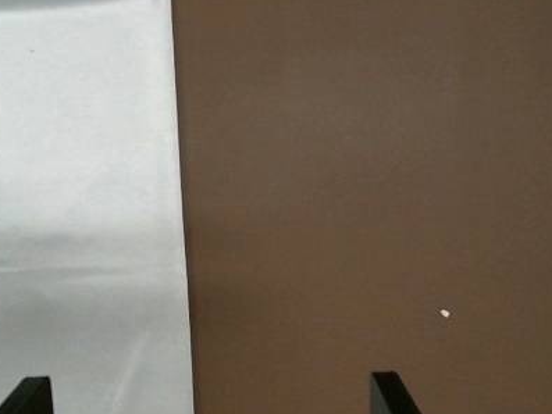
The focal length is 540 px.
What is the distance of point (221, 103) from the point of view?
0.600 m

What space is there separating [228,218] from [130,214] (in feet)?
0.366

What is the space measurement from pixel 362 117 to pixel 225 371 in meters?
0.330

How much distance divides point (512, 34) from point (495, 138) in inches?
4.69

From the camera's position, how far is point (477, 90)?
24.23 inches

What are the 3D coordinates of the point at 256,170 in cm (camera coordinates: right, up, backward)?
(-2.3, 4.2, -60.8)

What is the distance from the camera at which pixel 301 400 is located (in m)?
0.633

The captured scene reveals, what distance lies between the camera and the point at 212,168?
1.986ft

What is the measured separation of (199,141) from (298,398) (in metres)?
0.318

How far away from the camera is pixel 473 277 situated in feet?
2.075

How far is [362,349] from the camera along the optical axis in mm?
632

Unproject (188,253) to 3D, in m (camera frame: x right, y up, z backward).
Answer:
(-0.100, -0.053, -0.612)

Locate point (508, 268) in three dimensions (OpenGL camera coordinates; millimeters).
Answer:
(267, -71, -634)

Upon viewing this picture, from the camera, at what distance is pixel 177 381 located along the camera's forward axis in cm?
62.0

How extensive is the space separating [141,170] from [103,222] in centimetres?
7.4

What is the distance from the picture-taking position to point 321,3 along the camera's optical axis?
0.597 meters

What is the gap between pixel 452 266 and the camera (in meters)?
0.630

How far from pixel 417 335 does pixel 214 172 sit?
300 millimetres
